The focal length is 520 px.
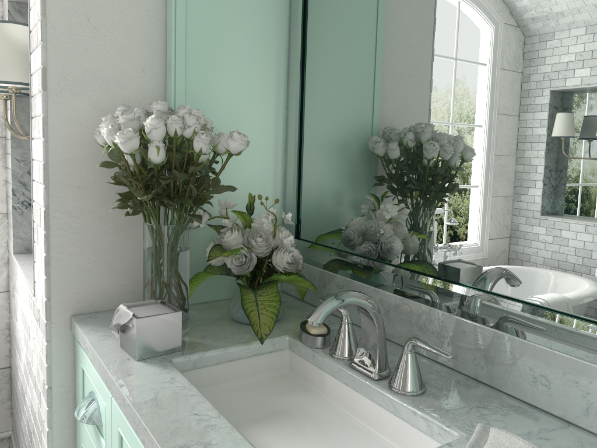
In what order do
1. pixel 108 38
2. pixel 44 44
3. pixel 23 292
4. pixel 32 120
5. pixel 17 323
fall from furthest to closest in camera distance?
pixel 17 323
pixel 23 292
pixel 32 120
pixel 108 38
pixel 44 44

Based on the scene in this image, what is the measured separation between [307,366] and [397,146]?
0.64 m

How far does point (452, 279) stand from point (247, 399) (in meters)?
0.59

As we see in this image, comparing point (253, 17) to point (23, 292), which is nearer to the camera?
point (253, 17)

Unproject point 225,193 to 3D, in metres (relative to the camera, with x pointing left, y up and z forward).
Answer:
(0.25, 0.03, 1.74)

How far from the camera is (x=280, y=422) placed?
1198 mm

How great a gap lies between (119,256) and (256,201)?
0.49m

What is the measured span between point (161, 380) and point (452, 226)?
767mm

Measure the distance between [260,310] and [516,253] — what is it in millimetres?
668

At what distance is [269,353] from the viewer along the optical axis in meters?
1.43

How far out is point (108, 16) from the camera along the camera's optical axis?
5.05 ft

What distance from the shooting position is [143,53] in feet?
5.26

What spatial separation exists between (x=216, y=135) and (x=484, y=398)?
1.01 metres

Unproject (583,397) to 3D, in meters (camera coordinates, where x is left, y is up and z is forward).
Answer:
(-0.55, -0.38, 0.99)

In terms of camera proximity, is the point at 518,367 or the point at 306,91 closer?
the point at 518,367

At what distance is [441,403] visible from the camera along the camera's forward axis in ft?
3.56

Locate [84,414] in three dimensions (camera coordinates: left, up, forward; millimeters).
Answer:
(550, -546, 1330)

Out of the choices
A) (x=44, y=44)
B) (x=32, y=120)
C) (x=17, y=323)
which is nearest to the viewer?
(x=44, y=44)

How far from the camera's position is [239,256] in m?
1.45

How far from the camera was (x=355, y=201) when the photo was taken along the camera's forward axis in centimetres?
156

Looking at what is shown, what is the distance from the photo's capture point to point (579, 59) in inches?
39.2

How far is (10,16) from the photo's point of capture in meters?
2.19

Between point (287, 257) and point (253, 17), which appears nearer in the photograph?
point (287, 257)
